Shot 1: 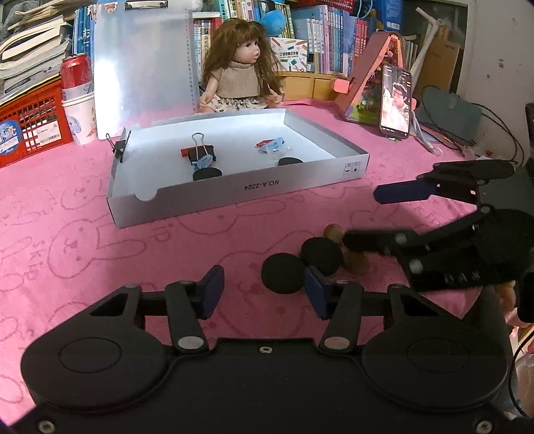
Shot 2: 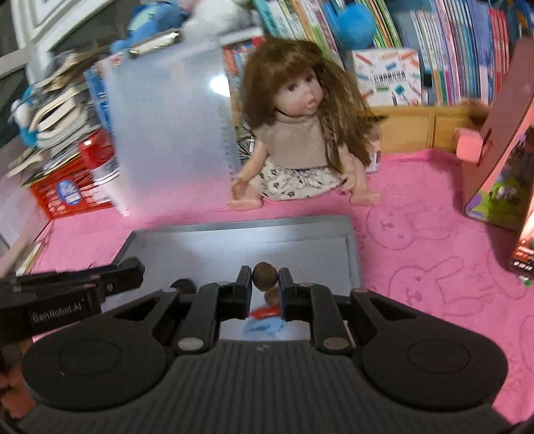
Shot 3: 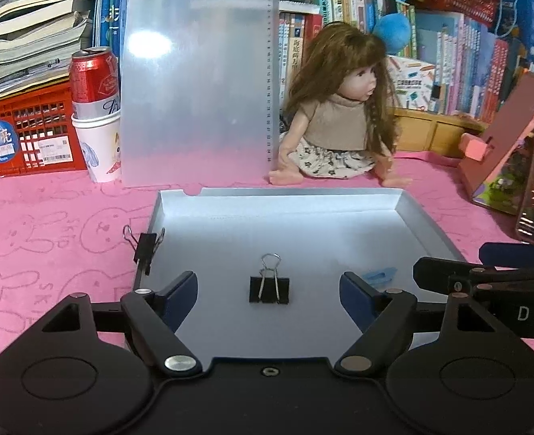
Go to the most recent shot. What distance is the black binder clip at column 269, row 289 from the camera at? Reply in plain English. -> From the lens, the black binder clip at column 269, row 289 is about 244 millimeters away.
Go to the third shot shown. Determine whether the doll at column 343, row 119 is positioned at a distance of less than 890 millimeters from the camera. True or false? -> True
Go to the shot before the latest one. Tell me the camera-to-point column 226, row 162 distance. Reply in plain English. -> Point column 226, row 162 appears at a camera distance of 375 millimeters.
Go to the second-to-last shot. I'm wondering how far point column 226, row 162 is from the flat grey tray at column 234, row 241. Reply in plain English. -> Point column 226, row 162 lies at a distance from the flat grey tray at column 234, row 241 of about 135 millimeters.
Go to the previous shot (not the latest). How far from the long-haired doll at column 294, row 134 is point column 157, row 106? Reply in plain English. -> Measured point to point, point column 157, row 106 and the long-haired doll at column 294, row 134 are 231 millimeters apart.
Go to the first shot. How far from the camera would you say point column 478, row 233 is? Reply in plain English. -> From where the picture was taken, point column 478, row 233 is about 104 millimeters away.
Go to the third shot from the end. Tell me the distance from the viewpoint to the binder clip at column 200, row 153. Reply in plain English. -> The binder clip at column 200, row 153 is at a depth of 309 millimeters.
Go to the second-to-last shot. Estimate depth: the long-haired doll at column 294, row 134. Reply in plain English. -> The depth of the long-haired doll at column 294, row 134 is 324 millimeters.
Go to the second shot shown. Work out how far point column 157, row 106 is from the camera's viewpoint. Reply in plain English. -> The depth of point column 157, row 106 is 359 millimeters.
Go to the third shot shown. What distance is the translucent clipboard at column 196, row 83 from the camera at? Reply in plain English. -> The translucent clipboard at column 196, row 83 appears at a camera distance of 367 millimeters.
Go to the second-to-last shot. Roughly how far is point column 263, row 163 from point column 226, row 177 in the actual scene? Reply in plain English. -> distance from point column 263, row 163 to point column 226, row 177 is roughly 60 millimeters
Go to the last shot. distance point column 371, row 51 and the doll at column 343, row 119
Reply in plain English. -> The Euclidean distance from point column 371, row 51 to the doll at column 343, row 119 measures 109 millimeters.
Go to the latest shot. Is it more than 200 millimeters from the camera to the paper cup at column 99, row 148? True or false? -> True
